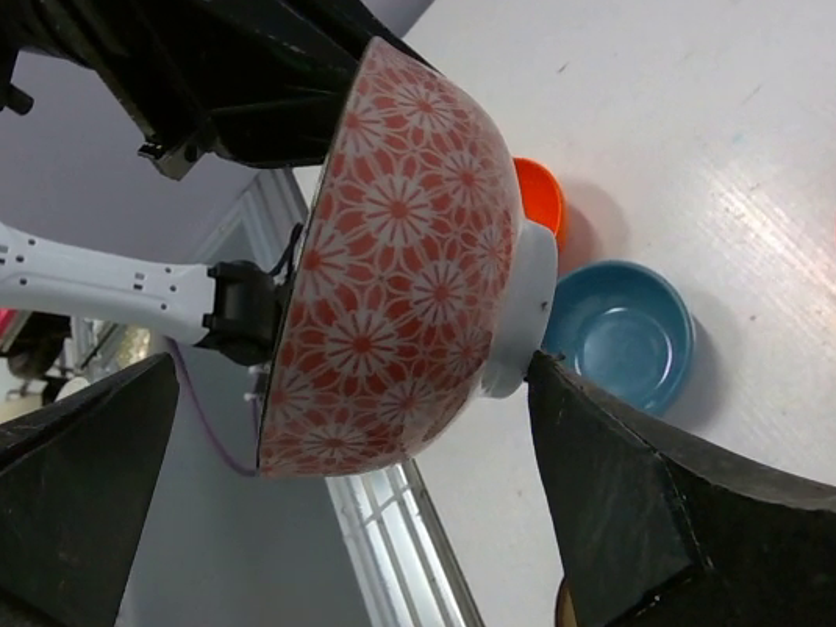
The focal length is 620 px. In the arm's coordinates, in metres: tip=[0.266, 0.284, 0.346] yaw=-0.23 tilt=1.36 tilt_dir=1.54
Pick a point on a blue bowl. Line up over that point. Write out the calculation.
Blue bowl: at (621, 322)
Going straight down, the gripper lands at: (739, 483)
Offset right in the picture ≈ -0.050 m
Offset up in the picture ≈ 0.115 m
Picture right, in the arm's axes = (cos(yaw), sin(yaw)) = (cos(-0.23), sin(-0.23)) = (0.974, -0.228)
Picture up, in the arm's axes = (-sin(yaw), cos(yaw)) = (0.228, 0.974)
Move = offset right × picture right + offset up × picture up = -0.050 × (0.974, -0.228) + 0.115 × (0.228, 0.974) = (-0.022, 0.123) m
Goal = tip + move = (0.266, 0.284) + (-0.022, 0.123) = (0.244, 0.407) m
Distance to move = √((-0.022)² + 0.123²) = 0.125 m
Lined up before the move (within 0.02 m)? 0.125 ≥ 0.02, so no
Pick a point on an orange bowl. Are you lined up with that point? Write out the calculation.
Orange bowl: at (544, 208)
Going straight down, the gripper lands at: (739, 483)
Offset right in the picture ≈ -0.086 m
Offset up in the picture ≈ 0.212 m
Picture right, in the arm's axes = (cos(yaw), sin(yaw)) = (cos(-0.23), sin(-0.23)) = (0.974, -0.228)
Picture up, in the arm's axes = (-sin(yaw), cos(yaw)) = (0.228, 0.974)
Move = offset right × picture right + offset up × picture up = -0.086 × (0.974, -0.228) + 0.212 × (0.228, 0.974) = (-0.035, 0.226) m
Goal = tip + move = (0.266, 0.284) + (-0.035, 0.226) = (0.231, 0.510) m
Distance to move = √((-0.035)² + 0.226²) = 0.229 m
Lined up (within 0.02 m)? 0.229 ≥ 0.02, so no
